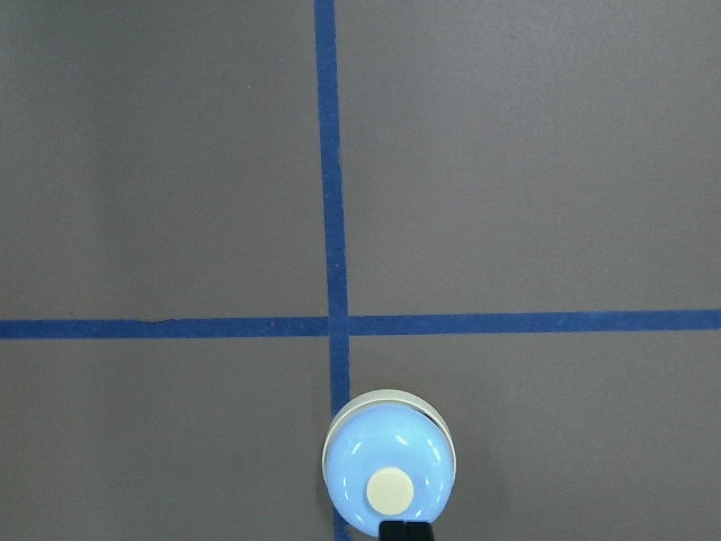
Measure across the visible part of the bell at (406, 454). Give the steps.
Real span ≈ 6.1 cm
Edges: (323, 476), (452, 443)
Apparent span = √((452 - 323)² + (476 - 443)²) = 133 px
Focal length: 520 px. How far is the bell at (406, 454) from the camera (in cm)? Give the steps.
Depth = focal length × real span / apparent span = 520 × 6.1 / 133 = 23.8 cm
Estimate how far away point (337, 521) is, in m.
0.265
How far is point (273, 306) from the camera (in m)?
0.261
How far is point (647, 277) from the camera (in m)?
0.251
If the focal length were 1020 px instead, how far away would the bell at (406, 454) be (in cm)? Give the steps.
Depth = focal length × real span / apparent span = 1020 × 6.1 / 133 = 46.8 cm
